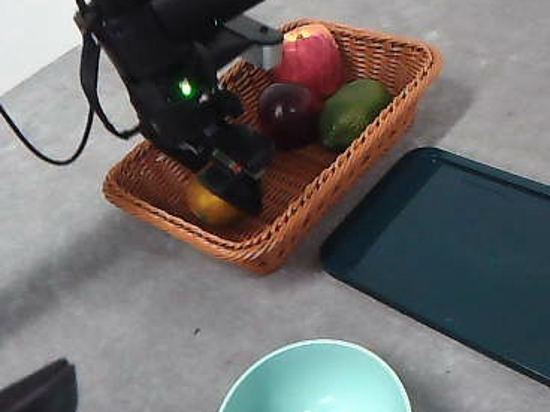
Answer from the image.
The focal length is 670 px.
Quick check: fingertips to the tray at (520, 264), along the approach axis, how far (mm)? 356 millimeters or so.
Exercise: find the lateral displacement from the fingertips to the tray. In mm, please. Should be 149 millimeters to the right.
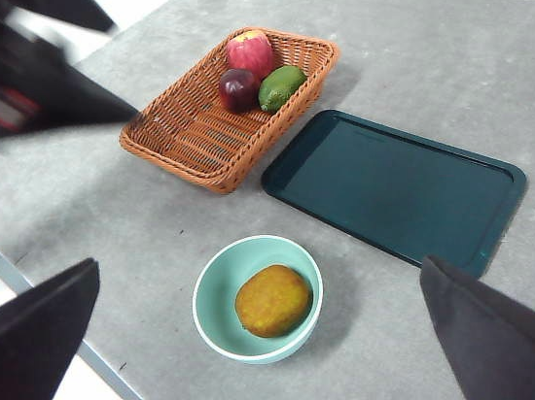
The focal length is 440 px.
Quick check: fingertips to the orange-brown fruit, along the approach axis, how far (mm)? 225 millimeters or so.
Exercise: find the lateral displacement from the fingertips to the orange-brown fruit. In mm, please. Should be 11 millimeters to the right.
